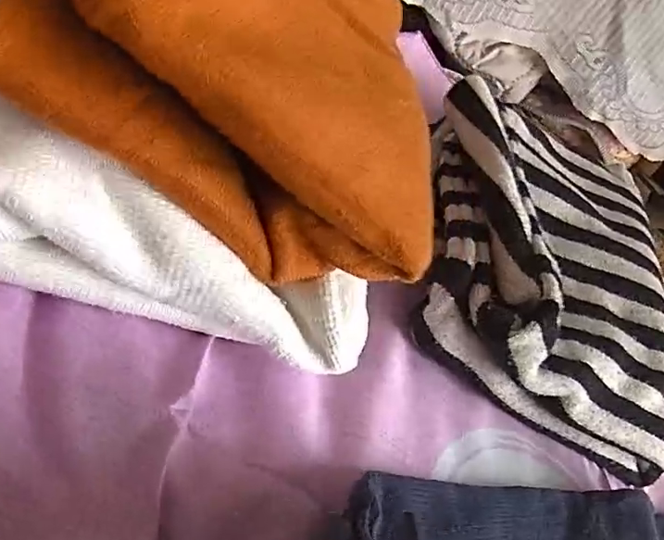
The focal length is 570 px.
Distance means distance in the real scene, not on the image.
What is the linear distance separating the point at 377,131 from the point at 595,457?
0.771ft

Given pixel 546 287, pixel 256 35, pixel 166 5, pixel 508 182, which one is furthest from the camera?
pixel 508 182

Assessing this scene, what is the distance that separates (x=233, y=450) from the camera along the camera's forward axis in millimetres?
172

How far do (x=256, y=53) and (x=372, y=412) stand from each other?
14.3cm

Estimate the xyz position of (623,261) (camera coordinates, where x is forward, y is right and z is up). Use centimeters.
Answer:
(33.1, 18.4, 1.2)

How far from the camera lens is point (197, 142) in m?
0.157

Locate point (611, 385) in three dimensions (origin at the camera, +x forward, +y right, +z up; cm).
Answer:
(27.7, 15.1, -5.8)

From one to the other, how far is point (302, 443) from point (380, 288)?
9.8 centimetres

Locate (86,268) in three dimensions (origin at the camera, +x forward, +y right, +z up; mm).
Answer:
(166, -76, 3)

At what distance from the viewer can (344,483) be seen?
7.43 inches

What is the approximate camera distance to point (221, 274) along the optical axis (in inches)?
6.75

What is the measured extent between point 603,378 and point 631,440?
0.040m

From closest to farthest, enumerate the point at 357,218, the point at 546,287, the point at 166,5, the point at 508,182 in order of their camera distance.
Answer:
the point at 166,5 < the point at 357,218 < the point at 546,287 < the point at 508,182

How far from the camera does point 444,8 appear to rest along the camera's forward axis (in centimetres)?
48.7

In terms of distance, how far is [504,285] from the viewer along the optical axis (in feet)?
0.801

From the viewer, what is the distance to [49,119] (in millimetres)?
136

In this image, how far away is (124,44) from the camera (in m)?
0.119

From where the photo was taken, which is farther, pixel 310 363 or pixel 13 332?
pixel 310 363

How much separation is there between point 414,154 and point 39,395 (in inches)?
5.37

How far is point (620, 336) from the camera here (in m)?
0.296

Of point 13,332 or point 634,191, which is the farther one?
point 634,191

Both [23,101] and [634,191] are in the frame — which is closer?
[23,101]

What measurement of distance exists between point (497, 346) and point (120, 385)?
153mm
